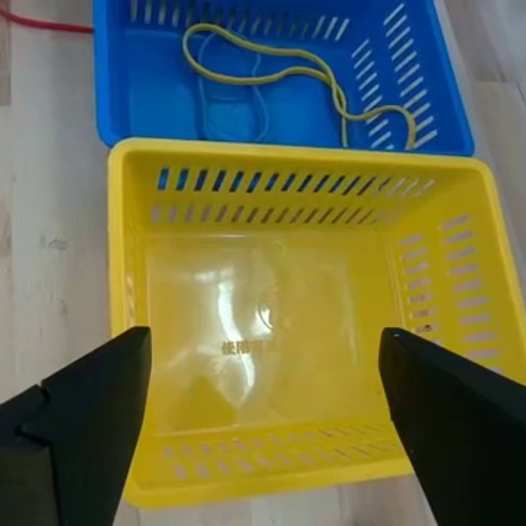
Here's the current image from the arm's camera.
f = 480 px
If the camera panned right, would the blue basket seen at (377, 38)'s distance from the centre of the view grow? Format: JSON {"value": "no"}
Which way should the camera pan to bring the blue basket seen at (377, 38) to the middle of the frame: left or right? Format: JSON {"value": "right"}
